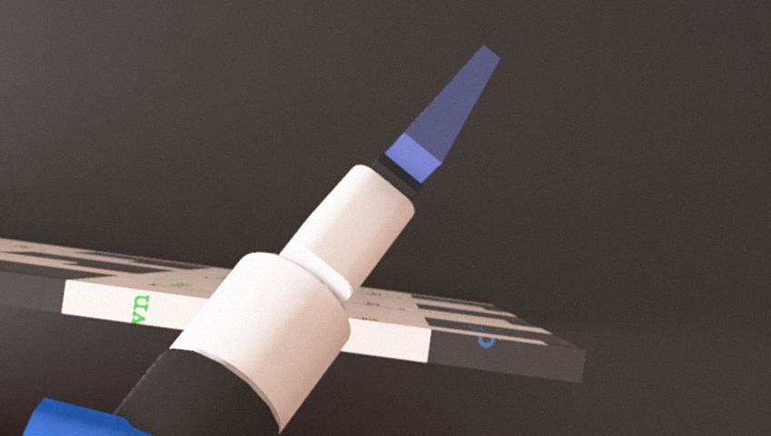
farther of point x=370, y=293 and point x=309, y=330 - Point x=370, y=293.
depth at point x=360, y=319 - 1.1 m.
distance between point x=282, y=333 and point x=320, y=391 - 1.3 m.
